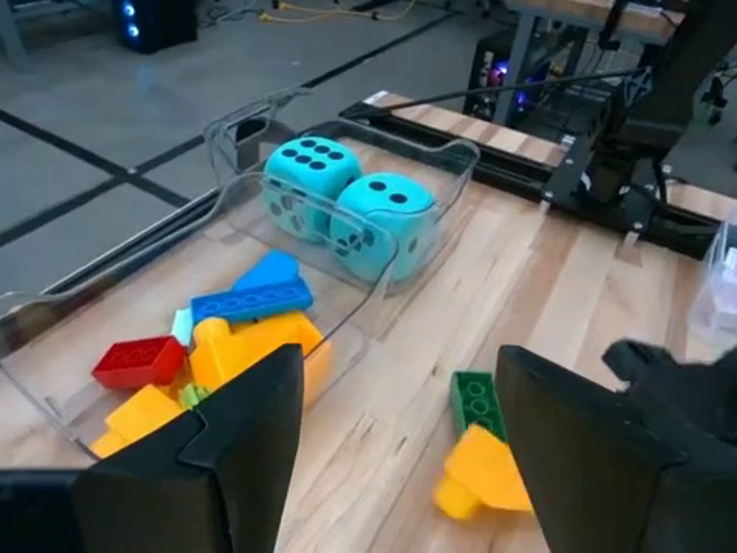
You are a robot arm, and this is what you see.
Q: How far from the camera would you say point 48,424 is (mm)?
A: About 361 millimetres from the camera.
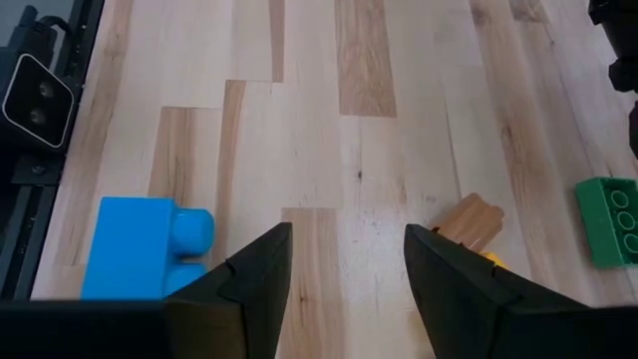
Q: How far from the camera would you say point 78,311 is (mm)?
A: About 35 millimetres from the camera.
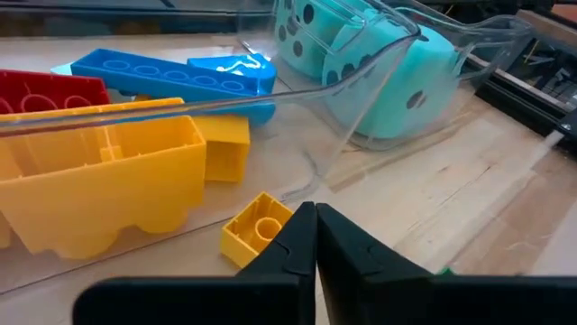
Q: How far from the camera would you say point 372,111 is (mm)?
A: About 231 millimetres from the camera.
